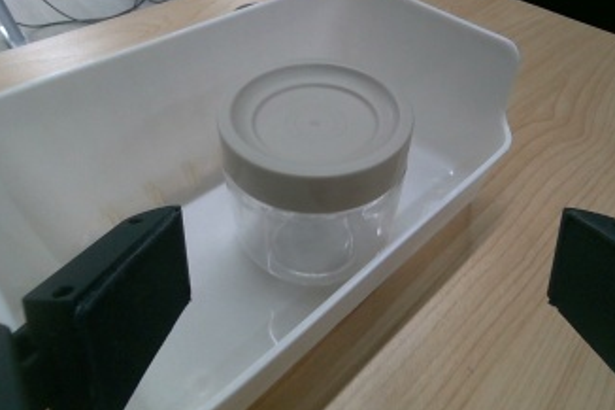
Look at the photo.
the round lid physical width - 2.8 inches
